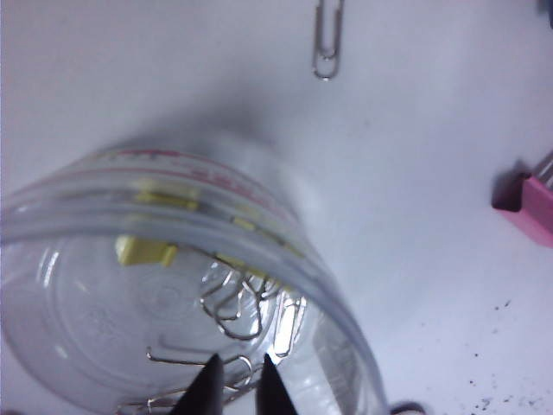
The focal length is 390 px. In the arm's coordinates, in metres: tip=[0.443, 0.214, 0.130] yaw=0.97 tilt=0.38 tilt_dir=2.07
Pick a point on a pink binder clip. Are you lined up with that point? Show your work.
Pink binder clip: at (527, 202)
Where the gripper would land: (236, 292)
Gap right in the picture ~ 0.096 m
Gap up in the picture ~ 0.032 m
Picture right, in the arm's axes = (cos(yaw), sin(yaw)) = (cos(0.97), sin(0.97)) = (0.565, 0.825)
Picture up, in the arm's axes = (-sin(yaw), cos(yaw)) = (-0.825, 0.565)
Move = gap right * picture right + gap up * picture up = 0.096 * (0.565, 0.825) + 0.032 * (-0.825, 0.565) = (0.028, 0.097) m
Goal = tip + move = (0.443, 0.214) + (0.028, 0.097) = (0.471, 0.311) m
Length of the move = sqrt(0.028**2 + 0.097**2) = 0.101 m
Lined up (within 0.02 m)? 0.101 >= 0.02, so no
